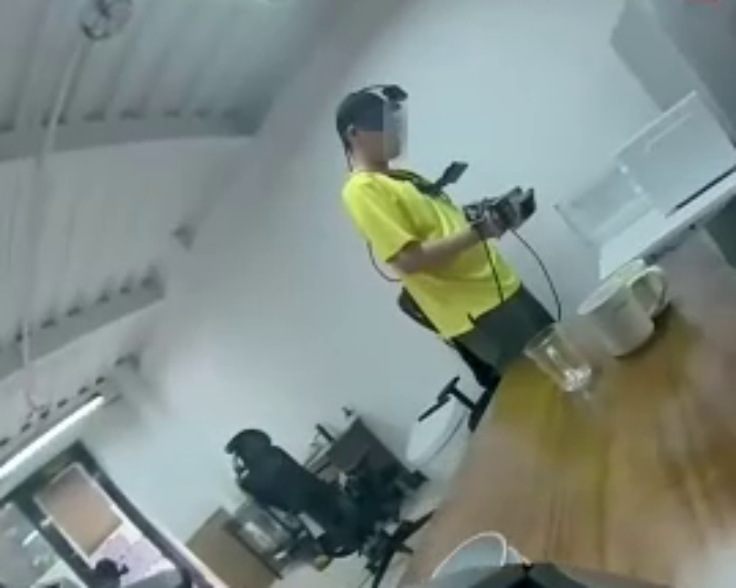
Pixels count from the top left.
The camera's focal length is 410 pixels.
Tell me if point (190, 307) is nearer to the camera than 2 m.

No.

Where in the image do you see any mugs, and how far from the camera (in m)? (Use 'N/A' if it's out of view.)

(625, 307), 0.5 m

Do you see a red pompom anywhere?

No.

